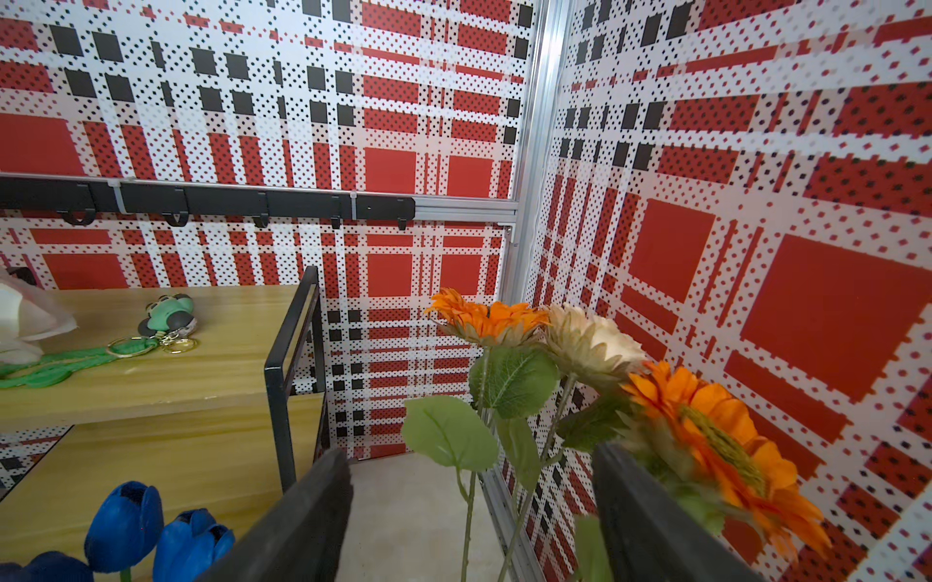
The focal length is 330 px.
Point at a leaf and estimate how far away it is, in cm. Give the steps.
Position in the image: (444, 431)
Edge pixels: (402, 426), (494, 437)
Size in the image = √((494 − 402)² + (437 − 426)²) = 93 px
Physical size ≈ 7.1 cm
Depth = focal length × physical size ÷ size in the image = 330 × 7.1 ÷ 93 = 25.2 cm
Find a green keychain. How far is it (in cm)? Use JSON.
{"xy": [170, 324], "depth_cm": 30.2}
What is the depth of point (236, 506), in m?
0.348
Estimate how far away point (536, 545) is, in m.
0.545
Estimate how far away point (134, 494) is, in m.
0.215
